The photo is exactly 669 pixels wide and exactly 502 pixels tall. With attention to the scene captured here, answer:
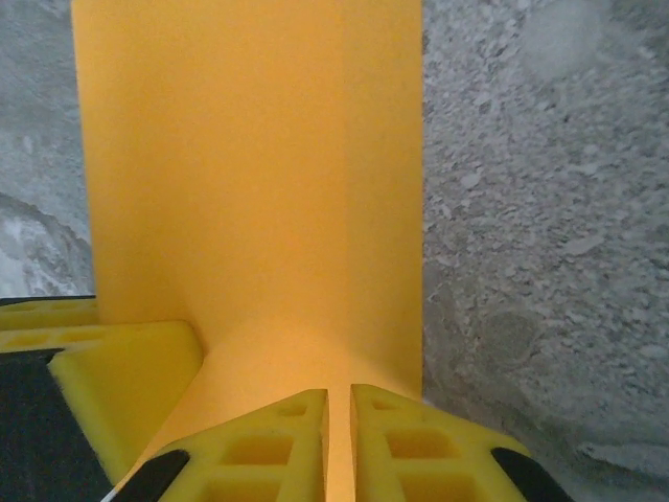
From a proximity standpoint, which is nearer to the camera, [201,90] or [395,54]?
[395,54]

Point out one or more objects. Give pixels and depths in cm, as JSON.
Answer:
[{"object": "paper", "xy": [252, 157], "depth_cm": 10.5}]

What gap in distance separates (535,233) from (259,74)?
74 mm

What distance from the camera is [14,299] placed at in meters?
0.142

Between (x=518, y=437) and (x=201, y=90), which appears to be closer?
(x=518, y=437)

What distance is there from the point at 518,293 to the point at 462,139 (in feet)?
0.104

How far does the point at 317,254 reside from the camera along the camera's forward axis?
10.3 centimetres

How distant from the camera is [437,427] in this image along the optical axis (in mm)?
71

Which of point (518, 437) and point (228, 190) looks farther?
point (228, 190)

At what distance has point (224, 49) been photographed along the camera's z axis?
0.103m

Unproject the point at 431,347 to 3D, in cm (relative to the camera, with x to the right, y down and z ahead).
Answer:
(2.2, 2.2, 9.3)

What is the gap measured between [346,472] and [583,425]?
0.213 feet

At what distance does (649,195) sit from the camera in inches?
2.50

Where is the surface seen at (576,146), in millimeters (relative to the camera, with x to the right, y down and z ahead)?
(40, -18, 68)

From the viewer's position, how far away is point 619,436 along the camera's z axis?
0.239 ft

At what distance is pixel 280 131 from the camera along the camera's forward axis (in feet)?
0.330

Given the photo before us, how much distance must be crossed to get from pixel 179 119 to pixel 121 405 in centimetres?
7.5

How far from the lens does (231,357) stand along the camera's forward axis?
12.1cm
